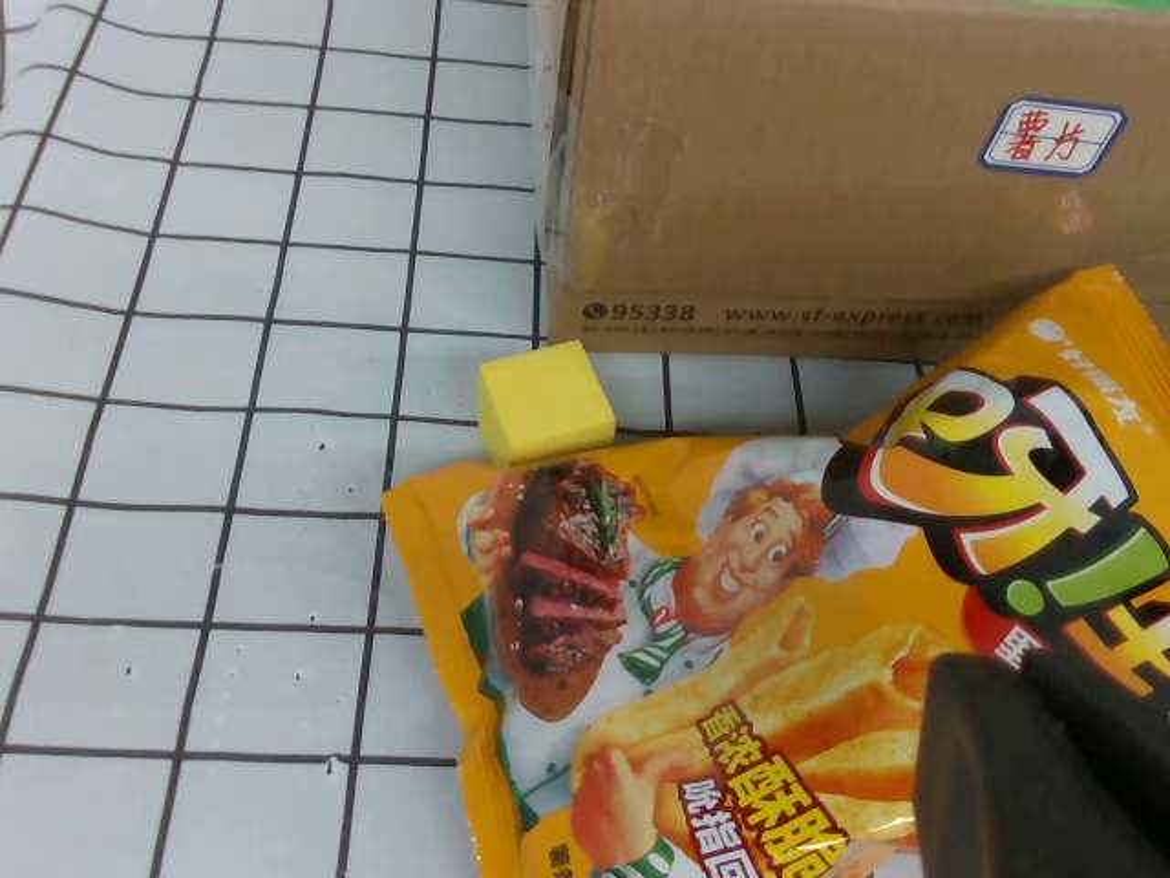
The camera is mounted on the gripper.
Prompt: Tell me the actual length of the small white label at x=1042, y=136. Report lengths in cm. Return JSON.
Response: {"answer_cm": 3.7}

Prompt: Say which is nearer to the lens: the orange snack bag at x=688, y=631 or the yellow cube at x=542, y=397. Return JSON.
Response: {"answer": "orange snack bag"}

